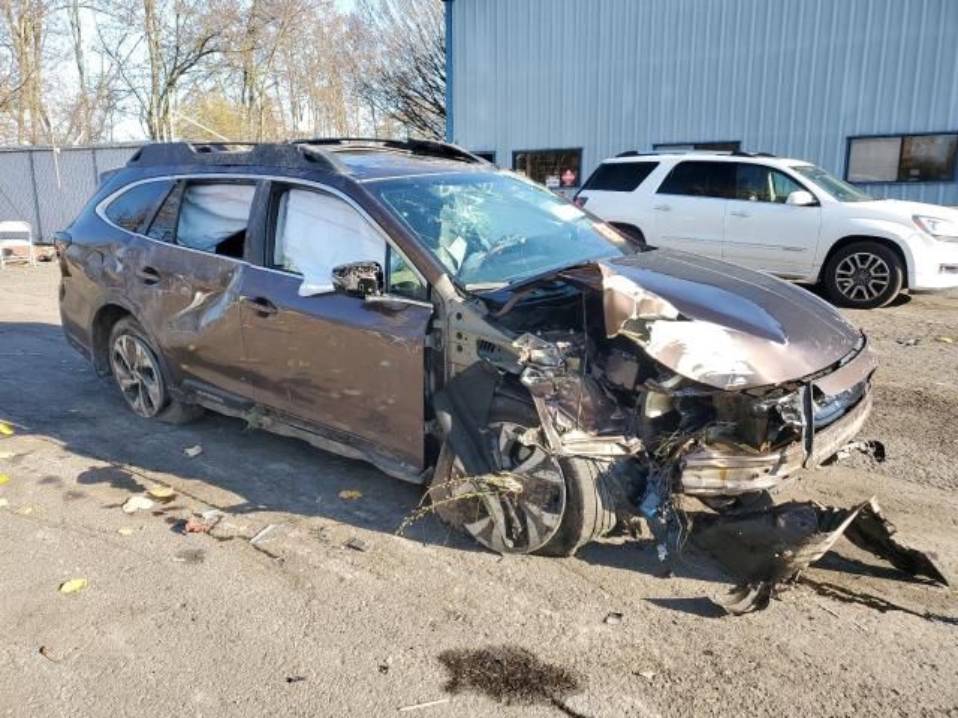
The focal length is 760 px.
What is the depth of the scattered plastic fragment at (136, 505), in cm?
419.9
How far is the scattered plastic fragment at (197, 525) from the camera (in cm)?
392.6
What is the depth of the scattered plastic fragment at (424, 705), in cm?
264.8
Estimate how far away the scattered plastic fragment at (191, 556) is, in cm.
366.2
